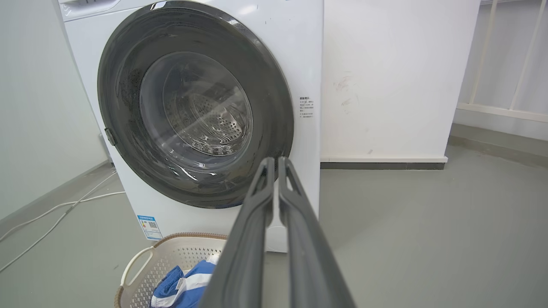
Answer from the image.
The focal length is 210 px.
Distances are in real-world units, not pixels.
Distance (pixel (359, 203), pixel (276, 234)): 46.0 cm
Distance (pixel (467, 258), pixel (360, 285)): 36.0 cm
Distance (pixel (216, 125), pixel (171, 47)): 20.6 cm
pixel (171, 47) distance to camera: 44.5 cm
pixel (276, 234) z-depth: 62.6 cm
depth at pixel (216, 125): 57.0 cm
